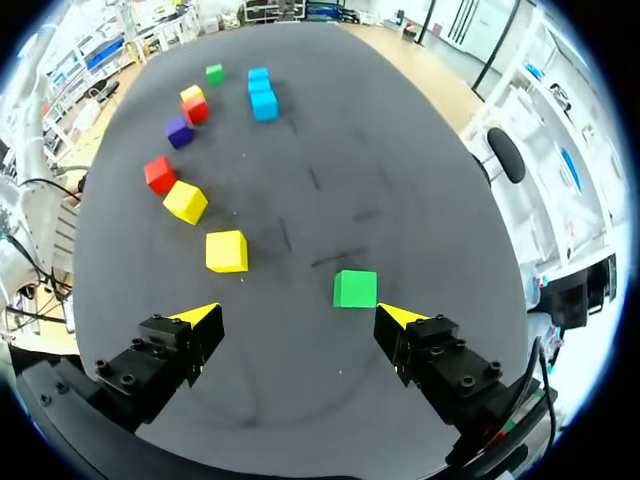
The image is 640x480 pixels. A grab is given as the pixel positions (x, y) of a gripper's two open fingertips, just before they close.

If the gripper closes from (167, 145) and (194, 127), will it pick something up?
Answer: Yes

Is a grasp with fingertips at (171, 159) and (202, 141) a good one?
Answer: No

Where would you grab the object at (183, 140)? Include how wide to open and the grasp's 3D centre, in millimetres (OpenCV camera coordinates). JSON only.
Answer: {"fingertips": [[165, 145], [197, 127]], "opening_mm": 52, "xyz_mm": [-173, -133, 232]}

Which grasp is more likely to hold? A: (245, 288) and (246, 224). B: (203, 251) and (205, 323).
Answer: A

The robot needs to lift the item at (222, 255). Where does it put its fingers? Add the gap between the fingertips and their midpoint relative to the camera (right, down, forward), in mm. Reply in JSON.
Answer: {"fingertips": [[204, 256], [258, 255]], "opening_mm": 53, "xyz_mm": [-69, 21, 184]}

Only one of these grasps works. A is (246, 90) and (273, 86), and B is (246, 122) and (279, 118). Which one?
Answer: A

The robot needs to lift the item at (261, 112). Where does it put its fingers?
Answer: [[243, 99], [277, 93]]

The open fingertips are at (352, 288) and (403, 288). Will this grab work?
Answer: No

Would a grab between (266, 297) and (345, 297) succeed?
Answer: No

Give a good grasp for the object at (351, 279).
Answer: [[322, 289], [378, 292]]

